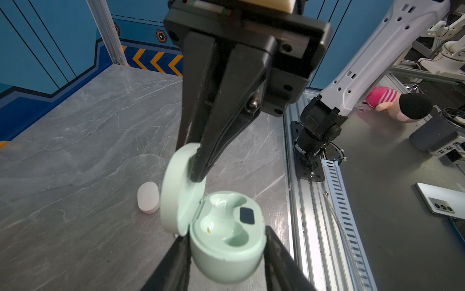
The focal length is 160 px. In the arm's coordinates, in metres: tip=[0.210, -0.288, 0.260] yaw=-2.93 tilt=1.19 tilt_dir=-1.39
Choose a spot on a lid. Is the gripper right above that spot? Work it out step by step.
Lid: at (175, 191)
Going straight down, the gripper lands at: (225, 236)
Offset right in the picture ≈ -0.024 m
Offset up in the picture ≈ 0.009 m
Picture right, in the arm's axes = (cos(yaw), sin(yaw)) = (cos(-2.93), sin(-2.93)) = (-0.978, -0.210)
Picture up, in the arm's axes = (-sin(yaw), cos(yaw)) = (0.210, -0.978)
Move = offset right · picture right + offset up · picture up = -0.024 · (-0.978, -0.210) + 0.009 · (0.210, -0.978) = (0.025, -0.004) m
Target = tip + move = (0.210, -0.288) + (0.025, -0.004) = (0.235, -0.292) m
Length of the move = √(0.025² + (-0.004)²) = 0.025 m
Lined up (within 0.02 m)? 0.025 ≥ 0.02, so no
